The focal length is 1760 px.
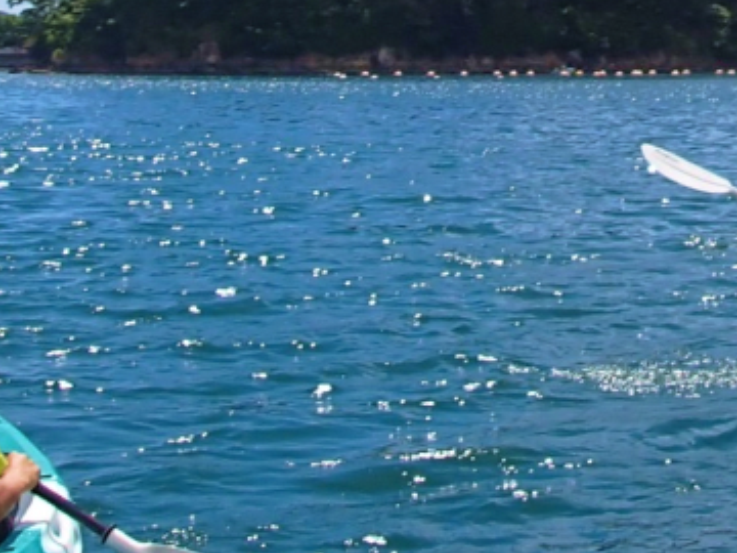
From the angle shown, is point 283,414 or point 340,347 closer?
point 283,414

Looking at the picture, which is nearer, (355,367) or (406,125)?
(355,367)

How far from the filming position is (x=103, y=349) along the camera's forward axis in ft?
42.6

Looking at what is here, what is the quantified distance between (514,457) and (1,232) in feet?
41.1

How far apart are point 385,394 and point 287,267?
20.8 ft

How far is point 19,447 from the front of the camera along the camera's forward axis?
770cm

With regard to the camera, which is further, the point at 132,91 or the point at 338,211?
the point at 132,91

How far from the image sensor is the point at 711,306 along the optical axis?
14.1 meters

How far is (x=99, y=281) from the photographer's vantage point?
1652 centimetres

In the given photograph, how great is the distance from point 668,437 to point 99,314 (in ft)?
20.3

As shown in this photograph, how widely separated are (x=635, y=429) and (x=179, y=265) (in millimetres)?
8426

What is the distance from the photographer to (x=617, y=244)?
60.6ft

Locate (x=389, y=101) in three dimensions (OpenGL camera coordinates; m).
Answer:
(0.78, 6.20, -62.47)

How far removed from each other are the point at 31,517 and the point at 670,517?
119 inches

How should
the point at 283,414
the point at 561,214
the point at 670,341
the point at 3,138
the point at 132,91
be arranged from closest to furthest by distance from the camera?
the point at 283,414 < the point at 670,341 < the point at 561,214 < the point at 3,138 < the point at 132,91

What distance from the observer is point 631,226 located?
66.4ft

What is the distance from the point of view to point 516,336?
13.0 metres

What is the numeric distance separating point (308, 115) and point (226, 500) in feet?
143

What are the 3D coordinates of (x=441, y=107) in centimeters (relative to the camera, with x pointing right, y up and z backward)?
(236, 545, -5688)

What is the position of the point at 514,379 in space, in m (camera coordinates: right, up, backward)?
(0.95, -0.67, -11.38)

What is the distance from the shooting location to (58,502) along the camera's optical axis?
265 inches

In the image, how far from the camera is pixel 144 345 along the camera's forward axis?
13114 millimetres

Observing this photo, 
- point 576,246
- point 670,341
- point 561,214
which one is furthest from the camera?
point 561,214
